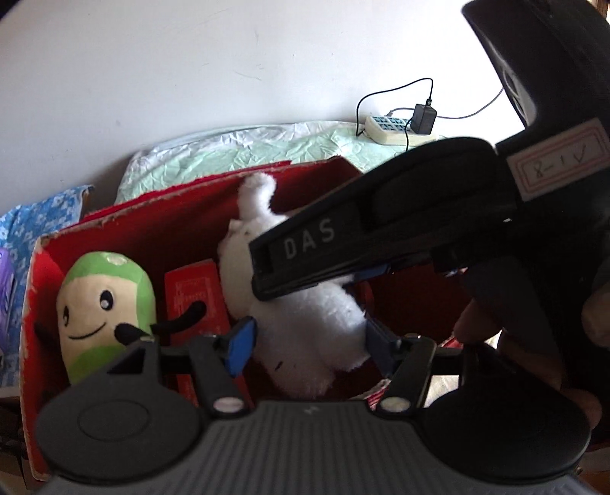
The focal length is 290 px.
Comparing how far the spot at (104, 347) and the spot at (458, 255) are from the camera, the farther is the spot at (104, 347).
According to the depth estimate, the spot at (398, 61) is 525 millimetres from the camera.
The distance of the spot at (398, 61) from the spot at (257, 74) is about 325 millimetres.
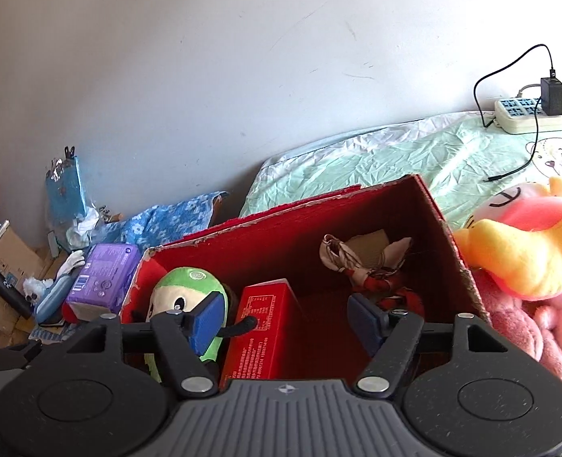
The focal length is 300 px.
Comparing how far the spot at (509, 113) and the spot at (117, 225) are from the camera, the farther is the spot at (117, 225).
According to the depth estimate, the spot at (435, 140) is 463 millimetres from the camera.
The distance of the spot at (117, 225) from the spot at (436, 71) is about 888 millimetres.
